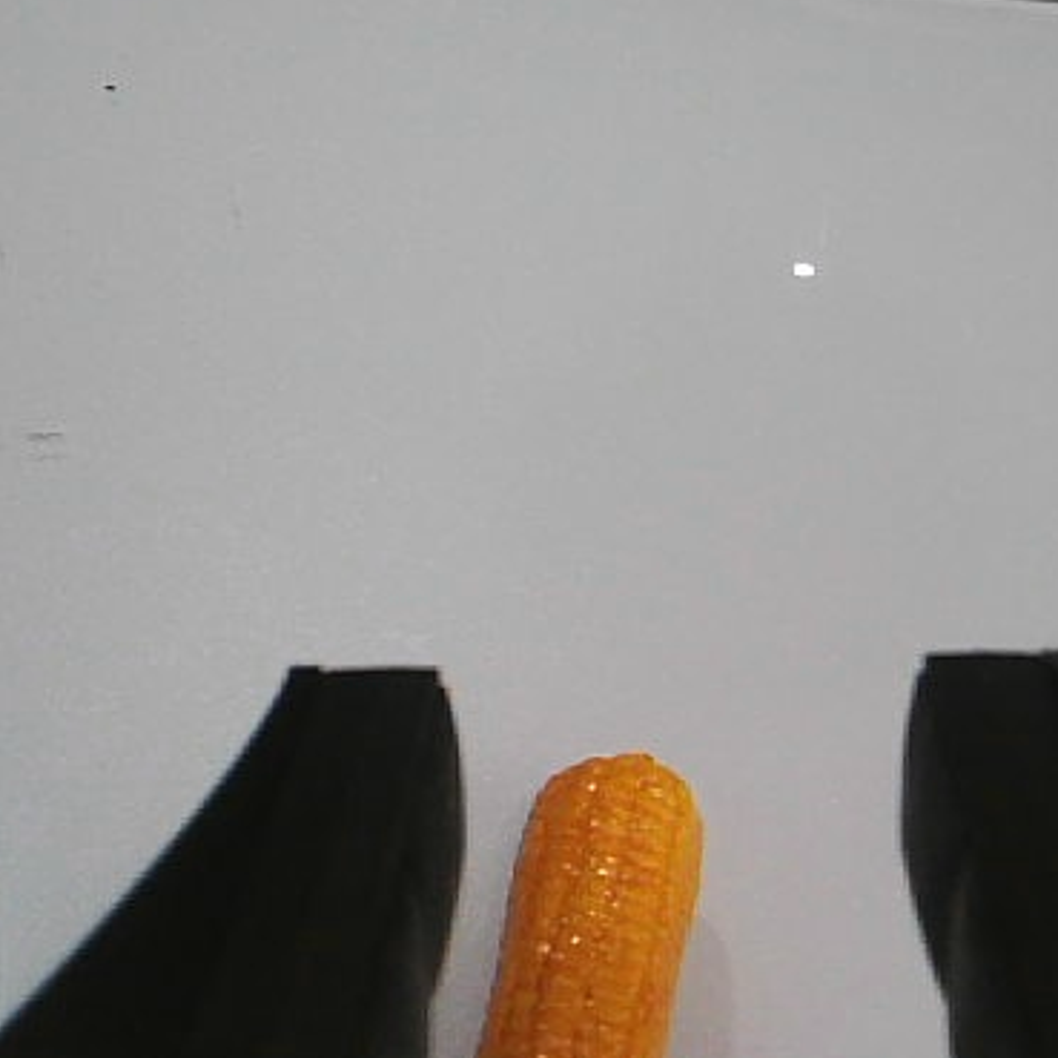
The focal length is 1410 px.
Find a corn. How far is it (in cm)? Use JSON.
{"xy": [583, 933], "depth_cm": 31.1}
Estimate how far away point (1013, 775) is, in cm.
9.7
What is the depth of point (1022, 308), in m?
0.556
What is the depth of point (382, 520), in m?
0.453
